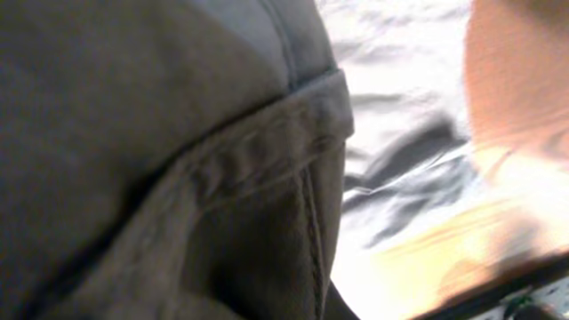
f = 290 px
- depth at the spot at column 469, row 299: 0.404m
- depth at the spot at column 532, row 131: 0.353m
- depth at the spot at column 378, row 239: 0.336m
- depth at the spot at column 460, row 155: 0.333m
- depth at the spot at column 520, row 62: 0.321m
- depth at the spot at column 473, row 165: 0.343m
